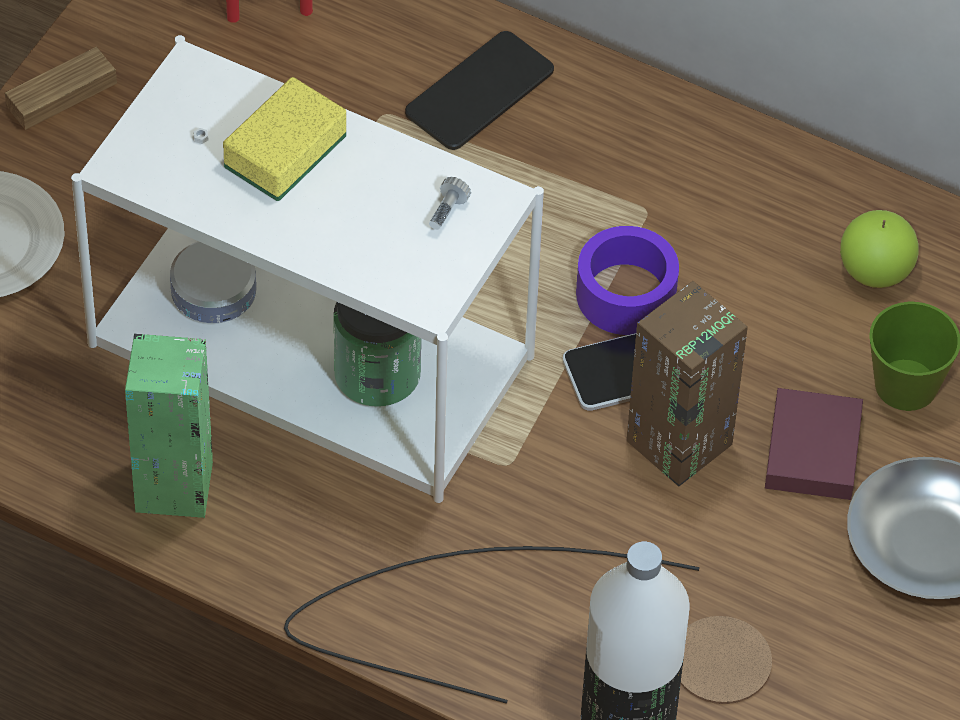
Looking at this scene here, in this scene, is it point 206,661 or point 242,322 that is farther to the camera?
point 206,661

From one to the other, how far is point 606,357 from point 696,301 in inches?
8.44

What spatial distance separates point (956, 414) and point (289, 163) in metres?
0.724

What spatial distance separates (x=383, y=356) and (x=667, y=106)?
507mm

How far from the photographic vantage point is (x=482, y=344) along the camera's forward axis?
156.11 inches

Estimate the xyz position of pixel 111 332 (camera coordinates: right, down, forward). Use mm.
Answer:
(-365, -27, 3964)

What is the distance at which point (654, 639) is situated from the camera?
3510 millimetres

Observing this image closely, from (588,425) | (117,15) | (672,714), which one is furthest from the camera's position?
(117,15)

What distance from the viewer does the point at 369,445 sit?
3.891 meters

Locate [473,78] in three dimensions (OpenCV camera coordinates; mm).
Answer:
(-7, -294, 4176)

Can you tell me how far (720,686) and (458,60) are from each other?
80.3cm

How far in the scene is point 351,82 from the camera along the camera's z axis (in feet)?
13.715

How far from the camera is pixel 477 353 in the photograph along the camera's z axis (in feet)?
12.987

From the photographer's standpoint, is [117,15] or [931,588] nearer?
[931,588]

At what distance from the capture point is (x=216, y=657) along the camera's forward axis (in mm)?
4485

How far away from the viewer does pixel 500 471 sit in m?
3.898

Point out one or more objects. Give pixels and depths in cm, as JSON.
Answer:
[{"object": "cup", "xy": [912, 353], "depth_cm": 397.5}]

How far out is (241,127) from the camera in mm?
3750
